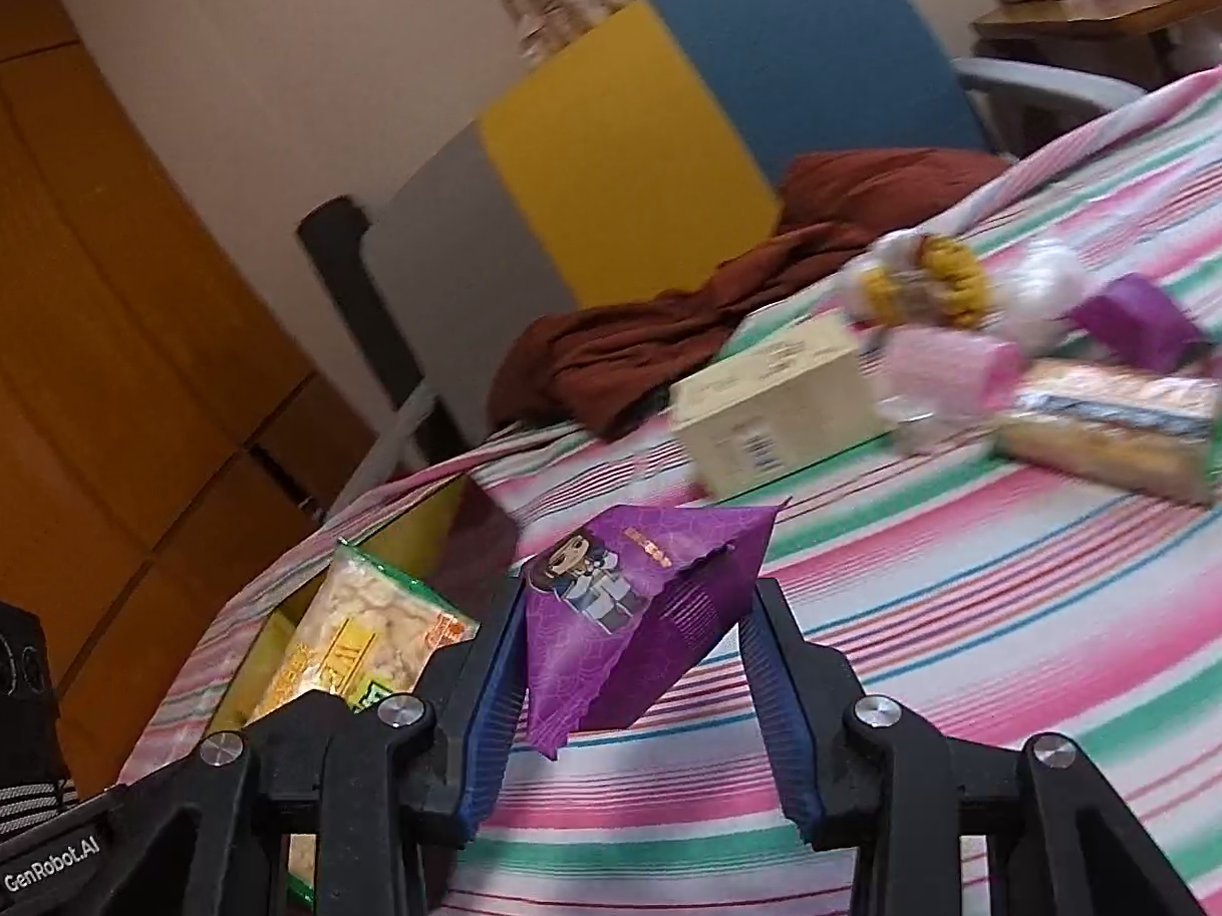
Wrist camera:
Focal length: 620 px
**Question:** Estimate the small box at (787, 403)'s real width, not how big it looks in the image.
**Answer:** 65 mm

**Question:** Next: overall length of the small box at (787, 403).
**Answer:** 93 mm

**Question:** The small box at (787, 403) — depth?
**Answer:** 283 mm

**Question:** What's the range from the camera to the purple snack packet at (636, 594)?
**Answer:** 97 mm

